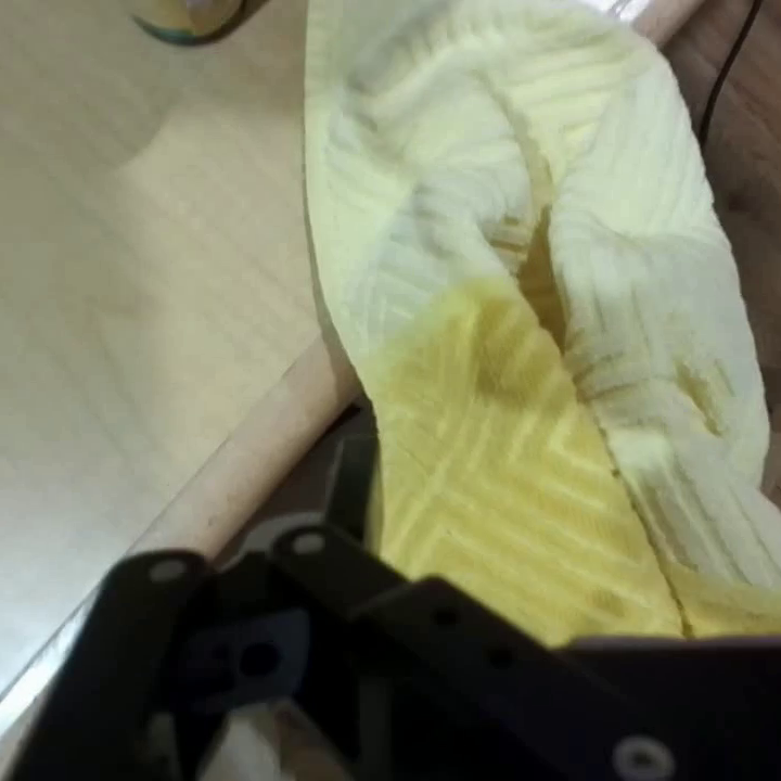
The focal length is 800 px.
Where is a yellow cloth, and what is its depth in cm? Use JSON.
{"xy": [540, 440], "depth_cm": 23.3}
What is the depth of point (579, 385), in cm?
23.9
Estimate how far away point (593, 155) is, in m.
0.294
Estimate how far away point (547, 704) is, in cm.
7.6
